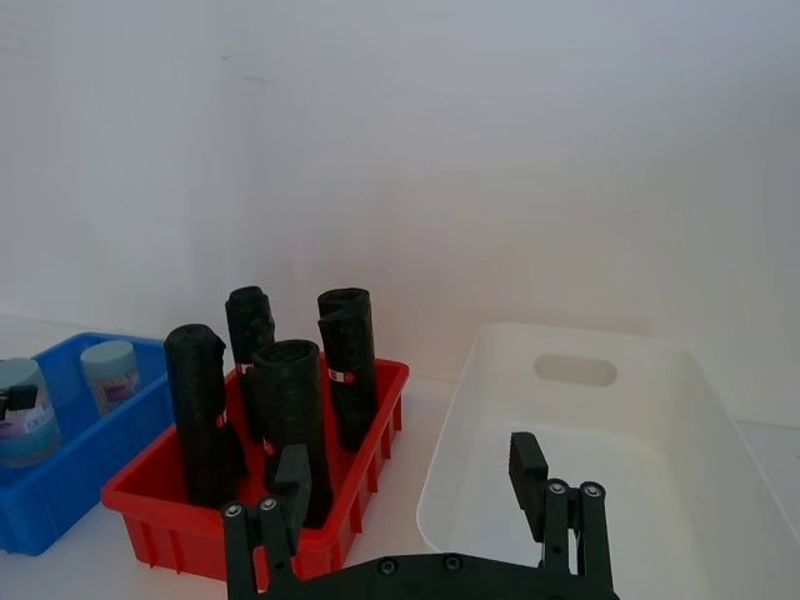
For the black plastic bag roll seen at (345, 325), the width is 41 mm.
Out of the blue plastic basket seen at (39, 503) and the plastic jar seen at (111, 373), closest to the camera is the blue plastic basket.
